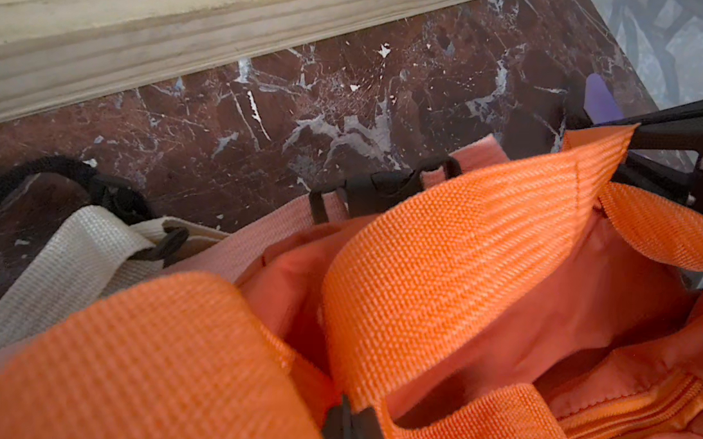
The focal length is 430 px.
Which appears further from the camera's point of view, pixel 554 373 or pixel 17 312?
pixel 554 373

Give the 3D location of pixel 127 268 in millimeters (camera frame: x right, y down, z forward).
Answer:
(-81, 16, 158)

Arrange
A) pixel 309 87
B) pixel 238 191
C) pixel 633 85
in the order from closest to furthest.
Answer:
1. pixel 238 191
2. pixel 309 87
3. pixel 633 85

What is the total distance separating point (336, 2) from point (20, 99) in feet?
0.571

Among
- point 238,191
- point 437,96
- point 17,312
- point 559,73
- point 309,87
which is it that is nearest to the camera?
point 17,312

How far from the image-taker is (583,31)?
1.704 feet

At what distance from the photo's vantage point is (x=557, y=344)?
17.6 cm

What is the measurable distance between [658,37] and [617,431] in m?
0.616

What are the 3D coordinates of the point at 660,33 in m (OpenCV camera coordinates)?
(0.430, -0.244, 0.582)

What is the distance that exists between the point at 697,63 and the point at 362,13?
0.533 metres

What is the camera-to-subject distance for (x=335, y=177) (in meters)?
0.271

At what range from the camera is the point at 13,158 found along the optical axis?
189 millimetres

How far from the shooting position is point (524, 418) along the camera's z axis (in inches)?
5.82

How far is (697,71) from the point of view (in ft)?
1.864

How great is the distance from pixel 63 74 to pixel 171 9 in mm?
53

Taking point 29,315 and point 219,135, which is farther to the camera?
point 219,135

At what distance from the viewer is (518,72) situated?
41.4cm

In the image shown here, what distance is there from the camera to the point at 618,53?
1.795 feet

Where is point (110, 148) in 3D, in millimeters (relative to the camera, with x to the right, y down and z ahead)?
(-118, -34, 210)

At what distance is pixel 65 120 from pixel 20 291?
0.089 meters

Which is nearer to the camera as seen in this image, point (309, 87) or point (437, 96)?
point (309, 87)

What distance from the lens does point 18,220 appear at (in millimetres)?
183

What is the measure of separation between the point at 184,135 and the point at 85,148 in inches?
1.84
